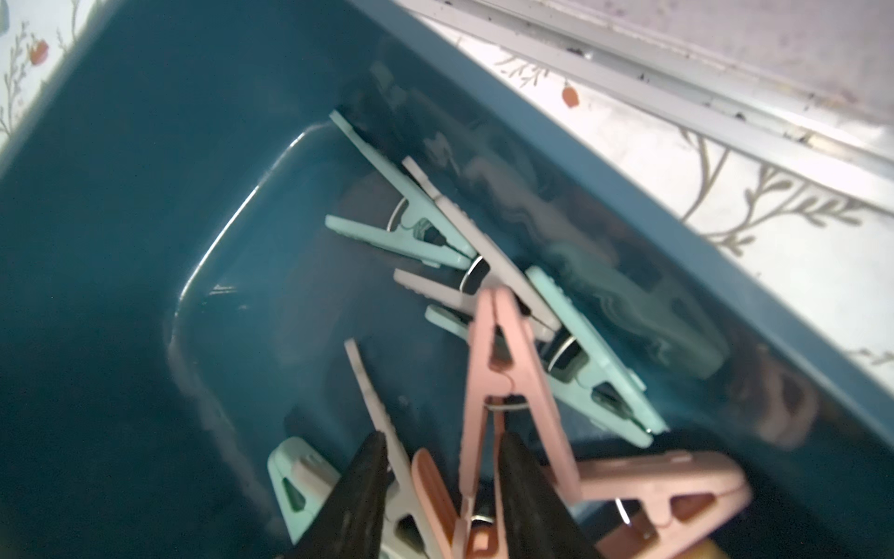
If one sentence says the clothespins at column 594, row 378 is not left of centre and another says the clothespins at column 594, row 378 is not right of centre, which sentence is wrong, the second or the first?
the second
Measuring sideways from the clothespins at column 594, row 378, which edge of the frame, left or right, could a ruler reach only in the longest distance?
left
